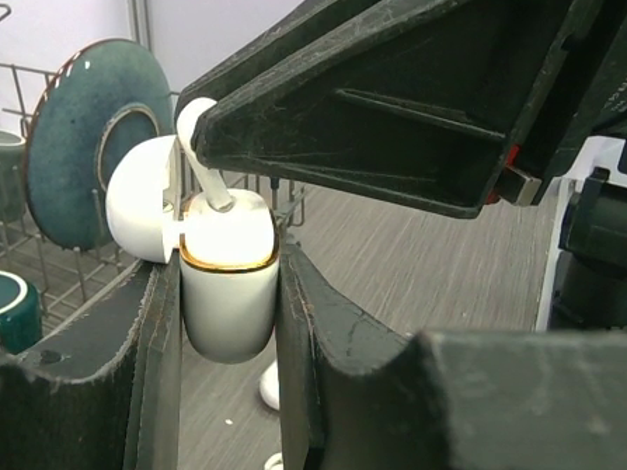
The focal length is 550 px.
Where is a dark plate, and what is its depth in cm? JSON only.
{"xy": [105, 103], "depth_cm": 48.6}
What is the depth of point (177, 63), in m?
0.995
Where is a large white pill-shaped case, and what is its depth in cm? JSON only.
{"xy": [227, 247], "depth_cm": 11.7}
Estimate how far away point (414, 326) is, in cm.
50.5
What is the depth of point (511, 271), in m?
0.578
